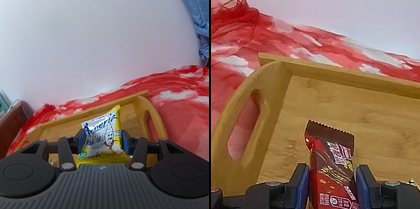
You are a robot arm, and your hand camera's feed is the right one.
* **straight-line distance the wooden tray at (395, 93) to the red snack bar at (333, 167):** 212 millimetres
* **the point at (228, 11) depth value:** 502 millimetres
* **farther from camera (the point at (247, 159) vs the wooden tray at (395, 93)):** the wooden tray at (395, 93)
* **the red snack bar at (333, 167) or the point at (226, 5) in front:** the red snack bar at (333, 167)
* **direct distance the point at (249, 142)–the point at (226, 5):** 370 millimetres
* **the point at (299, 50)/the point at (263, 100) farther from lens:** the point at (299, 50)
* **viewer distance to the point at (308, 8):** 517 millimetres
